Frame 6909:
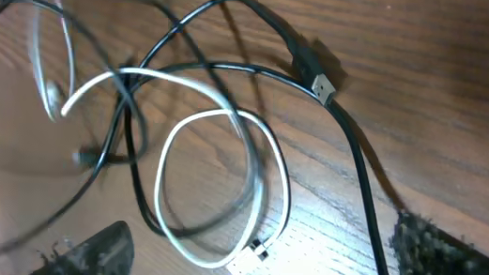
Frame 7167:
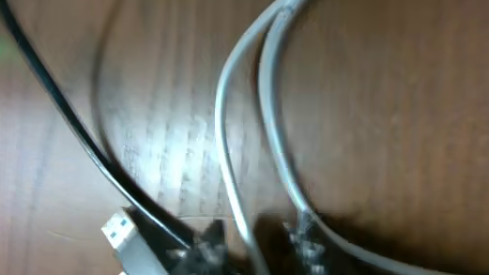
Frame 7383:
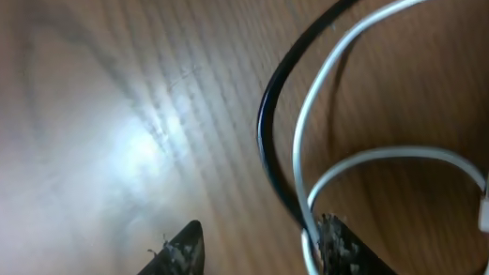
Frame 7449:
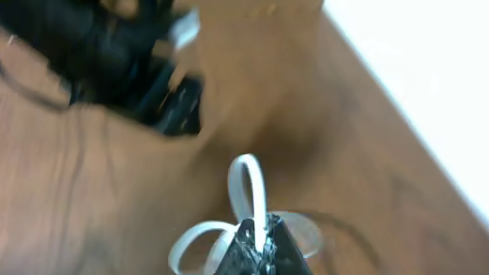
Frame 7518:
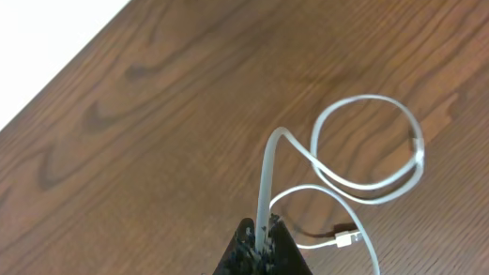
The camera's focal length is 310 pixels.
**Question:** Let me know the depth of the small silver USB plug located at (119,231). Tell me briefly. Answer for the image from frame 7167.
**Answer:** Roughly 12.2 cm from the viewpoint.

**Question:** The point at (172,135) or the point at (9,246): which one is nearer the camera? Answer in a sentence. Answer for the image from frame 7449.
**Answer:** The point at (172,135) is nearer the lens.

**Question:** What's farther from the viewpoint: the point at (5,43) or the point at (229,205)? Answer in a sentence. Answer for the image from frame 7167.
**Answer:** It's the point at (5,43).

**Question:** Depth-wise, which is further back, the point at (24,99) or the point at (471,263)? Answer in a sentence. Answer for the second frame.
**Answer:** The point at (24,99) is deeper.

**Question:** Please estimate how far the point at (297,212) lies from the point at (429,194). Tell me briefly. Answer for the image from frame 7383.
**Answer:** Straight line: 6.3 cm.

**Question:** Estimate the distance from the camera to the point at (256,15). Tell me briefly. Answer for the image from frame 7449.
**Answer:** Close to 76.6 cm.

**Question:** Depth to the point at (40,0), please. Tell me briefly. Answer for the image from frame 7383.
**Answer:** 15.6 cm.

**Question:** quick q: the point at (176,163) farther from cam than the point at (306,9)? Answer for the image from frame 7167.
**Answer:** Yes

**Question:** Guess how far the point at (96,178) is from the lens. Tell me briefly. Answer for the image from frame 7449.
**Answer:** Roughly 48.7 cm from the viewpoint.

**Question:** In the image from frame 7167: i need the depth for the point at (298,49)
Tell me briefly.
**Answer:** 9.9 cm, roughly.

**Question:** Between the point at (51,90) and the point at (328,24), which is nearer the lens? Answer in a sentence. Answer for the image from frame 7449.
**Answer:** The nearer one is the point at (51,90).

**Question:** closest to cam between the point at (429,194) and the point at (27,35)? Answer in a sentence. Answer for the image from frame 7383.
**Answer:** The point at (429,194) is closest.

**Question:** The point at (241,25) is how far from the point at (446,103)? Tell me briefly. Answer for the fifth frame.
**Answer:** 22.8 cm or so.

